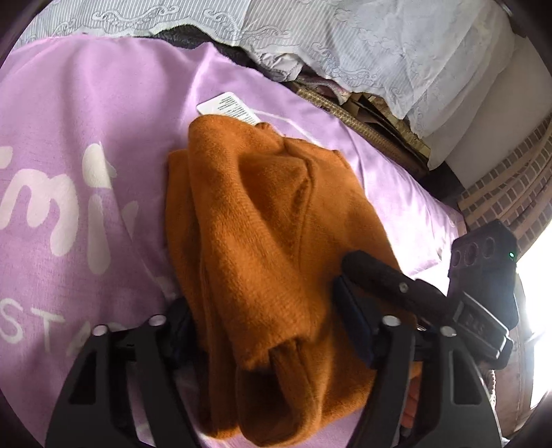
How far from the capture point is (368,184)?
26.2 cm

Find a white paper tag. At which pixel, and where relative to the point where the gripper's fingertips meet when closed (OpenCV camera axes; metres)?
[229, 107], offset (-0.045, -0.155, 0.057)

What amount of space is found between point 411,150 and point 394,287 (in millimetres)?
712

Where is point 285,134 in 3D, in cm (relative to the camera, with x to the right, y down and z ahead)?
(1.2, -9.8, 21.3)

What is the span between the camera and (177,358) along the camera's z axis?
62 mm

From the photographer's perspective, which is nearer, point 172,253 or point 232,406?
point 232,406

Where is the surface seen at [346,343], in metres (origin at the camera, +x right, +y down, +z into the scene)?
(0.035, 0.057, 0.087)

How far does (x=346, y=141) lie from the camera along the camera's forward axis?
271 millimetres

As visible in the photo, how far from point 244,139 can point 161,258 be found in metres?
0.083

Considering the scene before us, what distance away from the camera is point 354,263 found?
101mm

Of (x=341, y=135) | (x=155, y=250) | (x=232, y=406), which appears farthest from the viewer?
(x=341, y=135)

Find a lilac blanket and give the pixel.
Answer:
[86,137]

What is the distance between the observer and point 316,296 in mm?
96

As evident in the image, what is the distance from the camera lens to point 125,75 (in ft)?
0.419

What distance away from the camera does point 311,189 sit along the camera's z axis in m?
0.113

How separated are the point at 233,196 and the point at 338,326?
7.9cm

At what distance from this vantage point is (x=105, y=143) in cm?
10.2

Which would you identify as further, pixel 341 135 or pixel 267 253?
pixel 341 135

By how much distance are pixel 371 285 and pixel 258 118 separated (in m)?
0.190

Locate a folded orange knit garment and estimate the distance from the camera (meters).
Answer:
(262, 214), 0.101 meters
